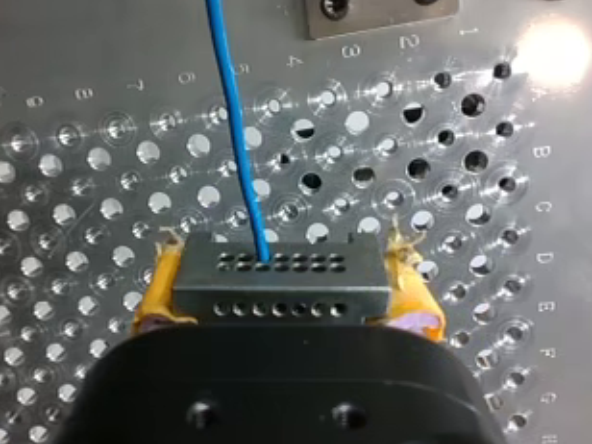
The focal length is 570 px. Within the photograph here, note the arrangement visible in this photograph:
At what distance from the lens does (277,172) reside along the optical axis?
220mm

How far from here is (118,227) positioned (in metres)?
0.23

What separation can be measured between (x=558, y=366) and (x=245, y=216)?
13.8 cm

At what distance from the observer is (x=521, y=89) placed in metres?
0.20

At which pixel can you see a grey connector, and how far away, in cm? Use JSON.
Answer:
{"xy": [275, 281], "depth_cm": 11.5}

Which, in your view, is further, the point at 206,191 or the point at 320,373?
the point at 206,191

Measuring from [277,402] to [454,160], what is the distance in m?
0.16

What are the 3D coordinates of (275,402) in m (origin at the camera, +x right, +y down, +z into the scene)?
(-0.003, 0.024, 0.075)

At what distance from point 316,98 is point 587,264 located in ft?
0.39

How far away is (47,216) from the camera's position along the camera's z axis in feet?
0.76

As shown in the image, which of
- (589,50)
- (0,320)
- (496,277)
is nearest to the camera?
(589,50)

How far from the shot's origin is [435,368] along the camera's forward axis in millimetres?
82

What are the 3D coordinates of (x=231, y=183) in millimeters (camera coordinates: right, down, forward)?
(-25, -15, 222)

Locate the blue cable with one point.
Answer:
(235, 129)

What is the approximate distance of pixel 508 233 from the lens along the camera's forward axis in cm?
21.9

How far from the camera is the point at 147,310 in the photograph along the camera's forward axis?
0.12m

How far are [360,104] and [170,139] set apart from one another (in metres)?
0.07

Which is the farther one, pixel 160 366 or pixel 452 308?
pixel 452 308

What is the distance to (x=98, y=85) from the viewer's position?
0.708 feet
